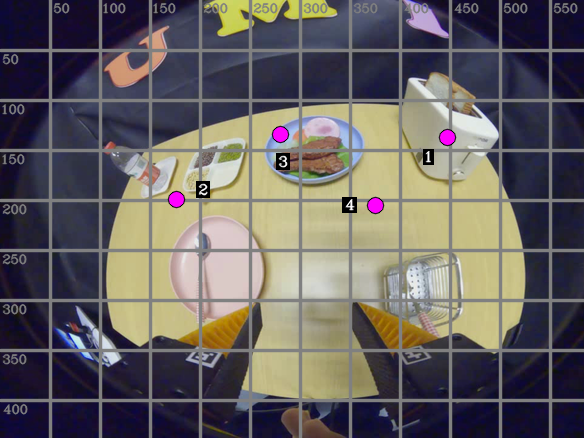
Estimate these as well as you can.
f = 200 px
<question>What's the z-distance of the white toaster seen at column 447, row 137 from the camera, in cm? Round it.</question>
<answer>20 centimetres, roughly.</answer>
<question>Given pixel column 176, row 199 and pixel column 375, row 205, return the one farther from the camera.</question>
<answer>That's pixel column 176, row 199.</answer>
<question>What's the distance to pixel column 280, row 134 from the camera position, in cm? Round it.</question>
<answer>42 centimetres, roughly.</answer>
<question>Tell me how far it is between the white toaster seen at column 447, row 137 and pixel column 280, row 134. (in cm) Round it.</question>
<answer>About 35 centimetres apart.</answer>
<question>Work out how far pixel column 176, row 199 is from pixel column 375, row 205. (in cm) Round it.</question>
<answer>Around 47 centimetres, point to point.</answer>
